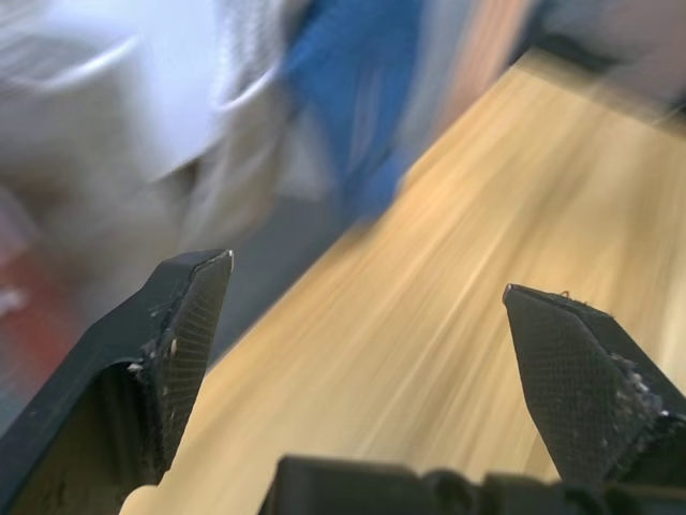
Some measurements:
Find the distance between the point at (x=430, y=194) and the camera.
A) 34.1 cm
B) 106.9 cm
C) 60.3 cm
A)
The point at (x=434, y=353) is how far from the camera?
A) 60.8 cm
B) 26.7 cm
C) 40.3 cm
B)
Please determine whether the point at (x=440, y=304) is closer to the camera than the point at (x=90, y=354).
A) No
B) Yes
A)
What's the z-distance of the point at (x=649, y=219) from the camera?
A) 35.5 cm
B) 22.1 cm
A)
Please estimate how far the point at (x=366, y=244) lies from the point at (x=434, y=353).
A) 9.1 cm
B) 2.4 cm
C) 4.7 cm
A)
